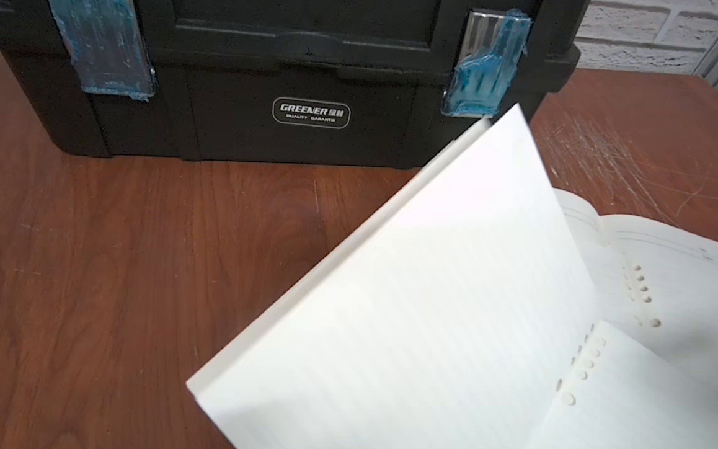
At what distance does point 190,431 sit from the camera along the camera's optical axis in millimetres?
223

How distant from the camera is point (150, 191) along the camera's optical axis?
0.332 metres

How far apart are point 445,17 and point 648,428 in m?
0.269

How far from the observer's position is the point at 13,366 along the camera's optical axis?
9.22 inches

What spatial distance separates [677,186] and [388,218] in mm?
438

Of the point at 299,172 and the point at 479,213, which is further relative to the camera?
the point at 299,172

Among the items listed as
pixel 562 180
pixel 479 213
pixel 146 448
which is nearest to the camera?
pixel 479 213

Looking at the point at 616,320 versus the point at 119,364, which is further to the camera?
the point at 616,320

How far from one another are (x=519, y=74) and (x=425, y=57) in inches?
2.91

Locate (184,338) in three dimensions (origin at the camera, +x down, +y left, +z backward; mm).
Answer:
(67, 109, -258)

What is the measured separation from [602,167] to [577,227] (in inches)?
4.85

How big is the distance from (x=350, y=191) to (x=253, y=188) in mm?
81

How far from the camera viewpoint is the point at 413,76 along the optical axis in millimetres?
307

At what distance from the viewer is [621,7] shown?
591 mm

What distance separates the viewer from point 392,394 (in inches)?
5.89

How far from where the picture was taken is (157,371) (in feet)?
0.794

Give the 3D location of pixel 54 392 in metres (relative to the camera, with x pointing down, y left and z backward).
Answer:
(0.088, 0.168, -0.227)

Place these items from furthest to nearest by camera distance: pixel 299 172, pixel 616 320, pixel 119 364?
pixel 299 172
pixel 616 320
pixel 119 364

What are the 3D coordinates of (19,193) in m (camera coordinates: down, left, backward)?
(-0.021, 0.252, -0.315)

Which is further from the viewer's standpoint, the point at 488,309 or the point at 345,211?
the point at 345,211

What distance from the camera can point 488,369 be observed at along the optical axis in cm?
19.2

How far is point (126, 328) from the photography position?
257 mm

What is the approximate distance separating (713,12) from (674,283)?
0.499m
